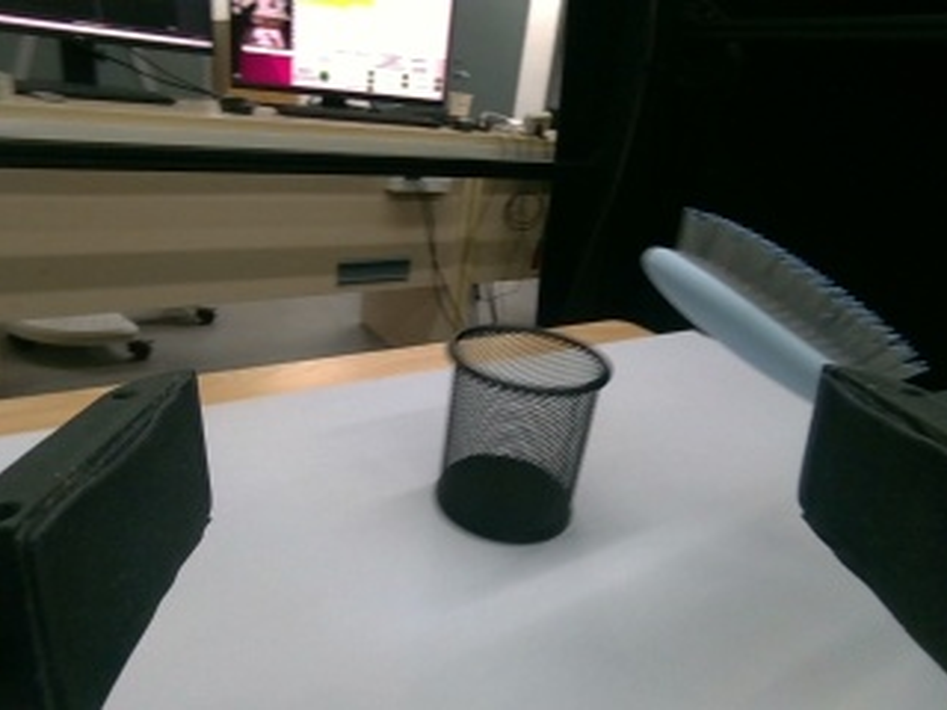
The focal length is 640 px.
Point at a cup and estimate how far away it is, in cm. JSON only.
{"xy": [492, 430], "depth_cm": 32.9}
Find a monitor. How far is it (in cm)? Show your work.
Location: (335, 51)
Edges: (232, 53), (448, 53)
Span in the image = 448 - 232 = 216 px
Actual span ≈ 61.4 cm
Depth = focal length · actual span / span in the image = 640 · 61.4 / 216 = 181.9 cm
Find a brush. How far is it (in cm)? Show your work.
Location: (750, 294)
Edges: (750, 363), (812, 269)
Span in the image = √((812 - 750)² + (363 - 269)²) = 113 px
Actual span ≈ 4.5 cm
Depth = focal length · actual span / span in the image = 640 · 4.5 / 113 = 25.5 cm
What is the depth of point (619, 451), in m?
0.459
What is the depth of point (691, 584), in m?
0.335
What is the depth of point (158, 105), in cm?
146.8
